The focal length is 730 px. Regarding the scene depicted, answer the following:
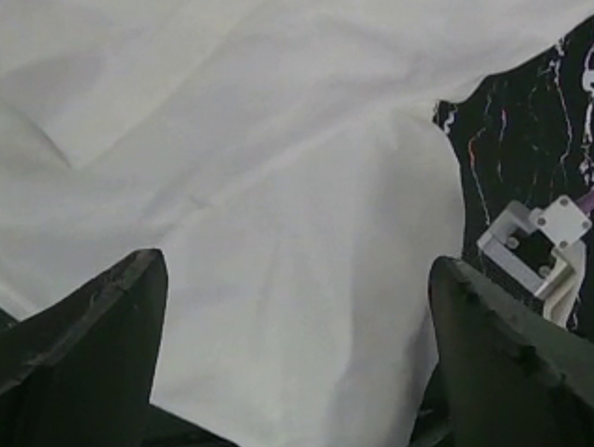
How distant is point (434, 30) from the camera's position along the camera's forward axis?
1.343 feet

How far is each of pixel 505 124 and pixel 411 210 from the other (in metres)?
0.092

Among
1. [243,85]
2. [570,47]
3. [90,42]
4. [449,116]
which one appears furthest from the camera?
[570,47]

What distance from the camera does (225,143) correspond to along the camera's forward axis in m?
0.362

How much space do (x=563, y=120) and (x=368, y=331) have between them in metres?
0.193

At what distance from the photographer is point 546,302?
342mm

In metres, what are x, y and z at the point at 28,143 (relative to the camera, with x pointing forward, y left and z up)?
(0.315, 0.116, 0.035)

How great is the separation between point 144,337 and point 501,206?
361 millimetres

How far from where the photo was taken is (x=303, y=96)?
377 mm

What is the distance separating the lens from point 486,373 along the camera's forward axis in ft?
0.354

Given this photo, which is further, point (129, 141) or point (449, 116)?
point (449, 116)

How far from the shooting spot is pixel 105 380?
0.356 ft

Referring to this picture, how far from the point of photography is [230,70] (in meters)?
0.356

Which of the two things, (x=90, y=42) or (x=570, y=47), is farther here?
(x=570, y=47)

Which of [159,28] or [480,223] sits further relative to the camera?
[480,223]

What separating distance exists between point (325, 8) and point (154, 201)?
134 millimetres

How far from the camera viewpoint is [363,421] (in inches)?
16.67

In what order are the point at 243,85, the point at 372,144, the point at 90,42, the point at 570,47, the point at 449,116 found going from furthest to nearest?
the point at 570,47 → the point at 449,116 → the point at 372,144 → the point at 243,85 → the point at 90,42

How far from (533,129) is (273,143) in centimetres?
18.6

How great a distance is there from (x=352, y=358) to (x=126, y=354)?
304mm

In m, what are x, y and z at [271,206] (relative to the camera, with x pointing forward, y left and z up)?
(0.378, 0.013, 0.009)

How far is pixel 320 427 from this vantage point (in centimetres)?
40.9

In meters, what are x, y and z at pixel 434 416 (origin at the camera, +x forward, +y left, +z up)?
(0.454, -0.084, -0.117)
